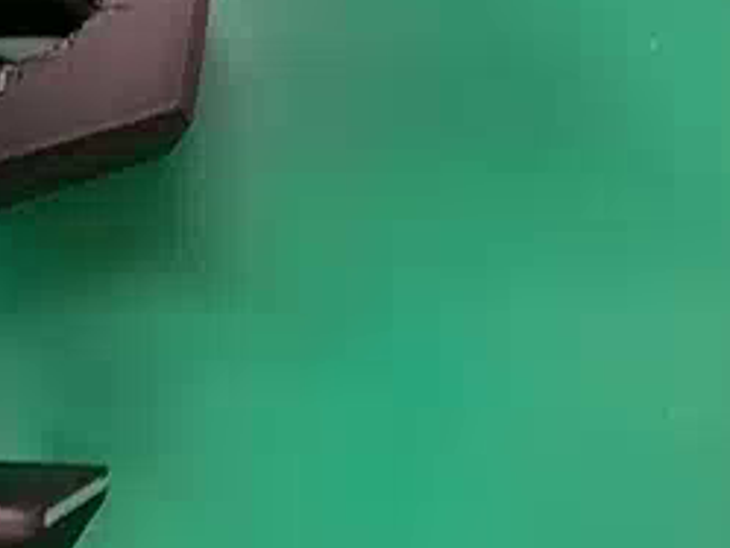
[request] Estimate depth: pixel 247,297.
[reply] The depth is 180mm.
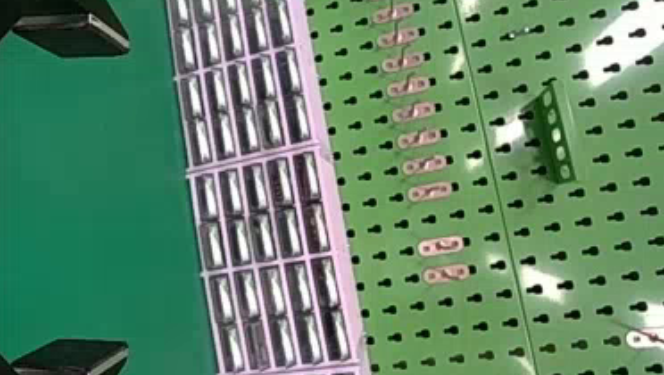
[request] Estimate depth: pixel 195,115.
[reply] The depth is 628mm.
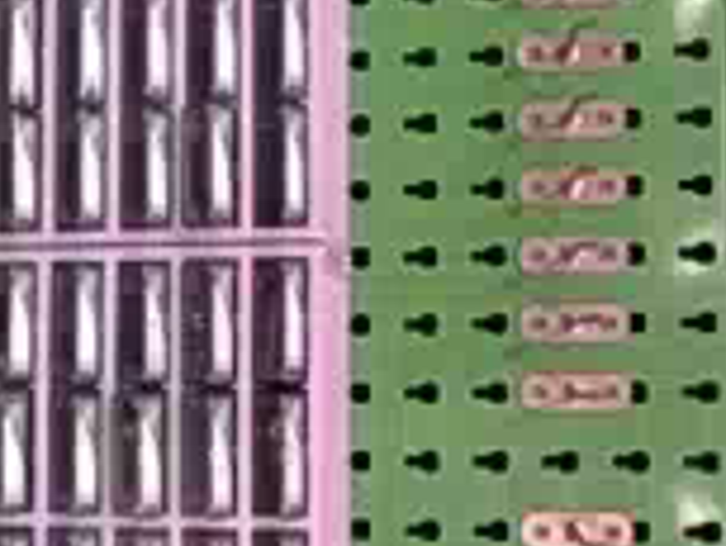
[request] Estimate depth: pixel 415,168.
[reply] The depth is 772mm.
